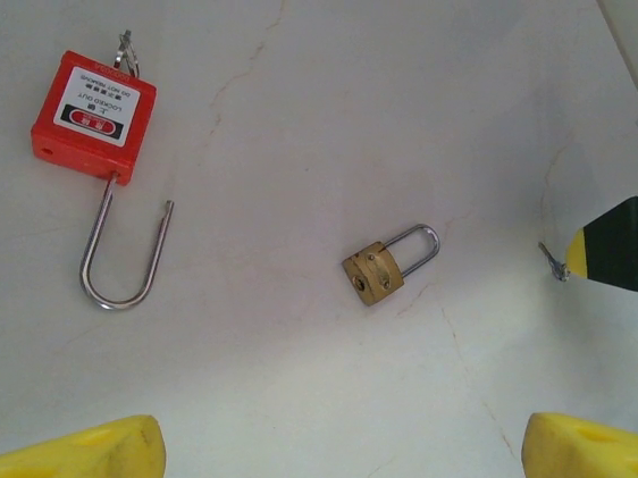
Horizontal side of the fingertips where the small brass padlock @ (376,277) appears: right
Compared with the jaws, the red safety padlock @ (89,130) is further to the left in the image.
the on-screen vertical direction for getting the small brass padlock @ (376,277) to the red safety padlock @ (89,130) is up
